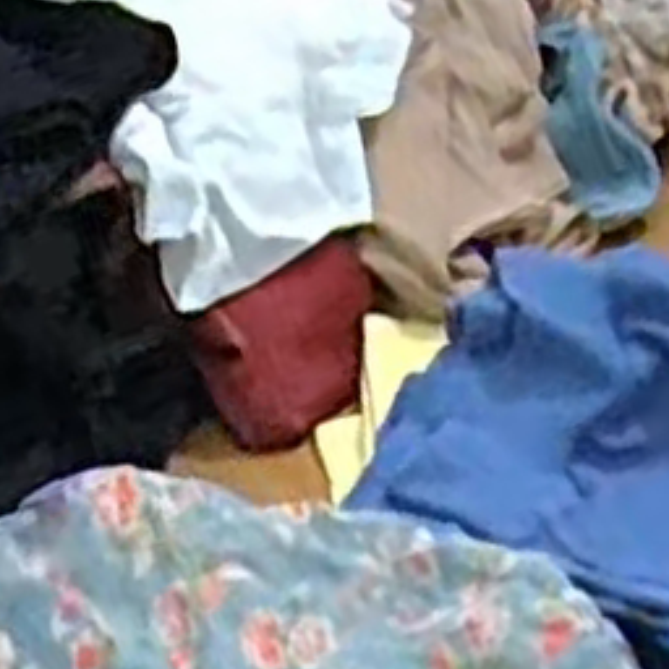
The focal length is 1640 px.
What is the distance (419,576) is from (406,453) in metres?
0.07

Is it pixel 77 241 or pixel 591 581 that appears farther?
pixel 77 241

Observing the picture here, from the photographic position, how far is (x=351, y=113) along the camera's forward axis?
2.720 ft

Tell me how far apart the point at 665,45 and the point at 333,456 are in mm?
400

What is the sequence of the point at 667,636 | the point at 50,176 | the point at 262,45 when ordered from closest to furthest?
1. the point at 667,636
2. the point at 50,176
3. the point at 262,45

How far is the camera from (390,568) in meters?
0.62

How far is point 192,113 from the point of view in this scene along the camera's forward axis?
77.3 cm

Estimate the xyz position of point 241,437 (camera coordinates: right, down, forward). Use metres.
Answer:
(-0.042, 0.046, 0.746)

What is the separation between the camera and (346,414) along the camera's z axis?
764mm

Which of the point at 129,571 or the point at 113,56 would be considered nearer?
the point at 129,571

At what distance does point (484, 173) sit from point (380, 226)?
0.09 meters

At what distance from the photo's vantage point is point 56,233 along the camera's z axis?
71.4cm

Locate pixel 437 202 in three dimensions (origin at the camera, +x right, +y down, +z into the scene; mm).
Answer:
(53, -67, 833)

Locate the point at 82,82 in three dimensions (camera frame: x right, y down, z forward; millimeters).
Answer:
(-115, -115, 744)

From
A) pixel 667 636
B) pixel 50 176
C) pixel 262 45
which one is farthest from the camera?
pixel 262 45

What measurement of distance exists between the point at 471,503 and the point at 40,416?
0.19 meters

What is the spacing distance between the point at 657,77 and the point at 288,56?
0.24 metres

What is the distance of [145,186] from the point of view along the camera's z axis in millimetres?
728

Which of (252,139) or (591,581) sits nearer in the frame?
(591,581)

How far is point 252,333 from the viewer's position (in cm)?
75.8

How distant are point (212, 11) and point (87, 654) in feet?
1.21

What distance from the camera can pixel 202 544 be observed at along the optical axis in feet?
2.08

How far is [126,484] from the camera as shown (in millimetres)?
650
